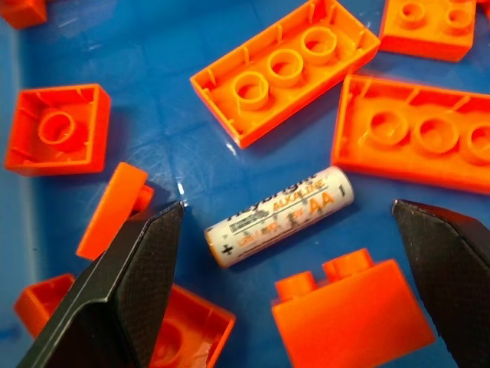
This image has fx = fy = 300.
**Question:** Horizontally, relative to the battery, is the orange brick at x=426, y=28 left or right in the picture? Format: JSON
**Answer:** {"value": "right"}

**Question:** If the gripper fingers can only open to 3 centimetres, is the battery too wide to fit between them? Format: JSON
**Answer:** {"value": false}

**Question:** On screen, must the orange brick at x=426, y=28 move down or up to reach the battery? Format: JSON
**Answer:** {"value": "down"}

